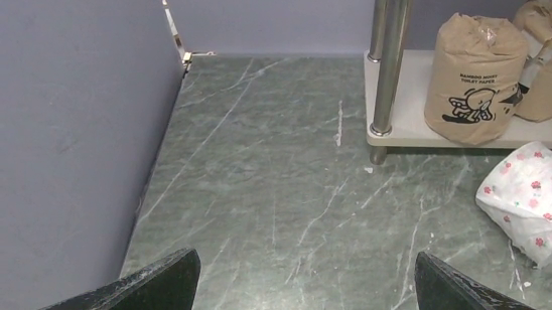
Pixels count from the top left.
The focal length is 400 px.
left or right to line up w/ the silver shelf leg seen at [397, 27]?
right
what is distance of the silver shelf leg seen at [397, 27] to the camera
16.3in
